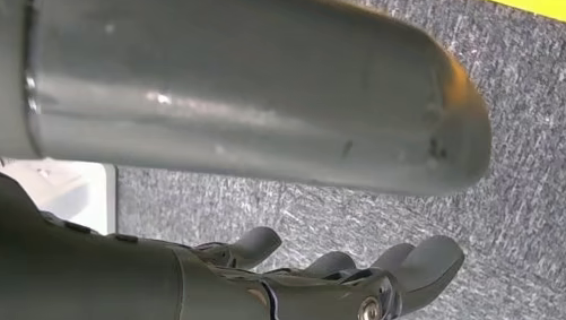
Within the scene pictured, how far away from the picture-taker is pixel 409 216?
762 mm

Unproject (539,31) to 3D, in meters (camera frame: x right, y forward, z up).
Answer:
(0.308, 0.567, 0.154)

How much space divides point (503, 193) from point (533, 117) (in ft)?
0.378

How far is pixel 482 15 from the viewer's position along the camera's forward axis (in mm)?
607

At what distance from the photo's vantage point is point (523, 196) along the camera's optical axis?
63.0 cm

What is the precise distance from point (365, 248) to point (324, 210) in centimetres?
10.1

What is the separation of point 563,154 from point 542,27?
15.7 centimetres

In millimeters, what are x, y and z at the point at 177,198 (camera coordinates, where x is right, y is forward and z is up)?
(-248, 1189, -94)

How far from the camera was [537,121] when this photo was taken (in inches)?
23.41

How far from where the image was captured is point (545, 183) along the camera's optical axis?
606 millimetres

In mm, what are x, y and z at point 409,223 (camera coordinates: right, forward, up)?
(205, 766, -102)

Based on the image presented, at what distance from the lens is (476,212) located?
2.237ft

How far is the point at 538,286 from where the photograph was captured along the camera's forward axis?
64.8cm

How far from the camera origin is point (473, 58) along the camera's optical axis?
2.059 feet

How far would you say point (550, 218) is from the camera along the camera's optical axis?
613 millimetres

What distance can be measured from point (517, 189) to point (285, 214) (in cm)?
45.2
